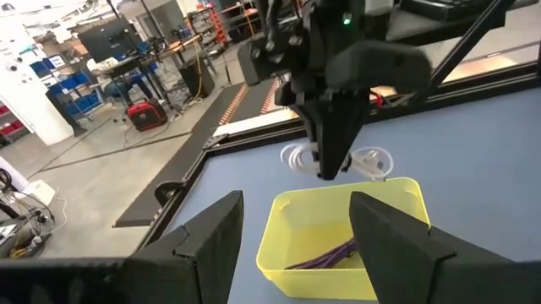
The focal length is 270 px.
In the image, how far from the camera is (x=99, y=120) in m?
5.18

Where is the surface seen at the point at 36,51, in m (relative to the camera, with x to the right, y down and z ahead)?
(-3.993, -1.737, 4.577)

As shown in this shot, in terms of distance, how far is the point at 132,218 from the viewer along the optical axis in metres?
2.21

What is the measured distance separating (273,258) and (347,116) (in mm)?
211

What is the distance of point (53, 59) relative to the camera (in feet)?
15.36

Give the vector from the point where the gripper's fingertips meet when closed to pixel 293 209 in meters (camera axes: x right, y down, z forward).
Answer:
(0.021, 0.062, 0.297)

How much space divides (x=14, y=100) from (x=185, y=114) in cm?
310.5

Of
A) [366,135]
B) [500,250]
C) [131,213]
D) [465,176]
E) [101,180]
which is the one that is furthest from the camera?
[101,180]

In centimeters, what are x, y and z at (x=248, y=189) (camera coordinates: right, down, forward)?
(-5.0, 7.1, 55.5)

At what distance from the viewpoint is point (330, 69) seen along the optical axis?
7.85 inches

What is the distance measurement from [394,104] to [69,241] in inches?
107.24

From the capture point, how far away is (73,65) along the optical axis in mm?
4782

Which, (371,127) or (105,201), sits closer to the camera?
(371,127)

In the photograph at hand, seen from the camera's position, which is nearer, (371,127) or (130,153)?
(371,127)

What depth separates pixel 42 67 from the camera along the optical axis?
4.66 meters

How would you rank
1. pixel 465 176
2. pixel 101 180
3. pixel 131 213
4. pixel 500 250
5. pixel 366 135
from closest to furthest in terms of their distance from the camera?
1. pixel 500 250
2. pixel 465 176
3. pixel 366 135
4. pixel 131 213
5. pixel 101 180

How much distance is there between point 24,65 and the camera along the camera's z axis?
4.53m

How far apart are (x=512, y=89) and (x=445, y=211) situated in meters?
0.33

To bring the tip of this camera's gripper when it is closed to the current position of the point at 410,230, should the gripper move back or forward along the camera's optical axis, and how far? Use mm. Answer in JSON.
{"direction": "back", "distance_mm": 38}

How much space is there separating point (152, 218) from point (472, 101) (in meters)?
2.14

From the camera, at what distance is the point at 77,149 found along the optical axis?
4.46 m

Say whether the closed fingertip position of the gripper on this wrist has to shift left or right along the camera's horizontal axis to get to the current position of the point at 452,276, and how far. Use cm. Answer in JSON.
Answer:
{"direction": "right", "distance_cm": 2.6}

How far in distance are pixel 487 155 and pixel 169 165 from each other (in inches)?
108.45

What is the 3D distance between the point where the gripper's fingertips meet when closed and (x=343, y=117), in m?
0.15

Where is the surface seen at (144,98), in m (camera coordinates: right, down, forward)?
(-1.957, -0.854, 4.137)

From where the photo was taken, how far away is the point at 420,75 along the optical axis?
18.0 cm

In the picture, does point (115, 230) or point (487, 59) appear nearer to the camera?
point (487, 59)
